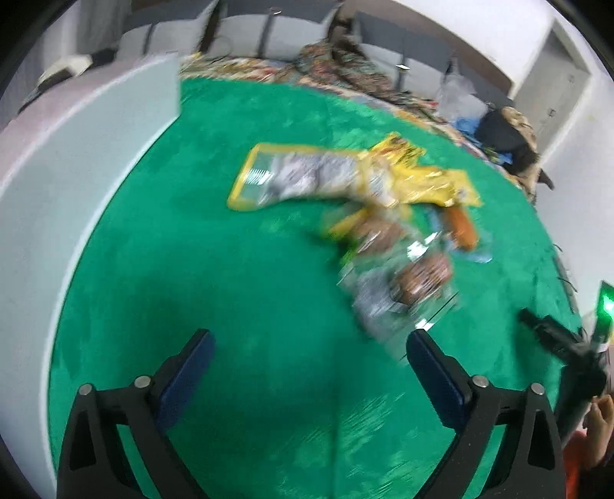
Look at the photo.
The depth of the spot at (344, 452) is 0.107 m.
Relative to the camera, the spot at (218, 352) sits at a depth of 0.123 m.
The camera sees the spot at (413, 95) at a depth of 0.855 m.
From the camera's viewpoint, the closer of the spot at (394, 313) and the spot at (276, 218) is the spot at (394, 313).
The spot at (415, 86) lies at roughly 0.864 m from the camera.
